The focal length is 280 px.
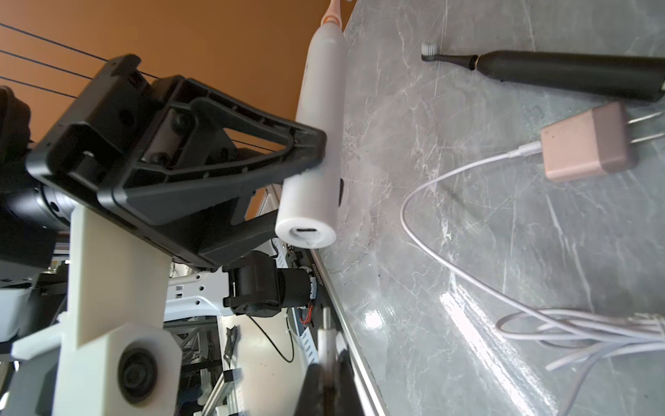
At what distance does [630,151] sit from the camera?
7.36 inches

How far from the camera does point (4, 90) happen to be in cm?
14.0

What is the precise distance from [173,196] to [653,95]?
289mm

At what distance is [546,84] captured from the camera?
237mm

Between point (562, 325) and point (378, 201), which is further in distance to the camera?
point (378, 201)

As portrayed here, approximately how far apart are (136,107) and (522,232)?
0.943 ft

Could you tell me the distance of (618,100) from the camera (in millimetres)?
209

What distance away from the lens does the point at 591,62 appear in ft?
0.691

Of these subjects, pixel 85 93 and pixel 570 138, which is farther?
pixel 570 138

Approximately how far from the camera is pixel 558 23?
0.247 m

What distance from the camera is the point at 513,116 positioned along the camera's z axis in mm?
266

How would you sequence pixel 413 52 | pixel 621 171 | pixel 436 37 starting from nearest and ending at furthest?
pixel 621 171 → pixel 436 37 → pixel 413 52

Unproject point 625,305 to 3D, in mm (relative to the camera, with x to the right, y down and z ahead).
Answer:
(199, 63, 191)

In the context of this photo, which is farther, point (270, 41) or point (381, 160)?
point (270, 41)

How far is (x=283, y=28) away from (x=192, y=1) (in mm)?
149

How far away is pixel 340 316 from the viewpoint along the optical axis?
0.433 m

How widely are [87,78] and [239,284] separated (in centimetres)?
40.8

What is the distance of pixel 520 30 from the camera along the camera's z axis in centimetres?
27.1

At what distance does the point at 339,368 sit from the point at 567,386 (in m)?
0.227

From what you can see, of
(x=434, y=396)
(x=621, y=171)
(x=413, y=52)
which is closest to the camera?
(x=621, y=171)

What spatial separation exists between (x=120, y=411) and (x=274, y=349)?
556 mm

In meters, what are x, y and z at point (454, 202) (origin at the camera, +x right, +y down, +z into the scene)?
(0.130, -0.005, 0.302)

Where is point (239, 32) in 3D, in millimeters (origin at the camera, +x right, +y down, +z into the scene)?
(-165, -287, 505)
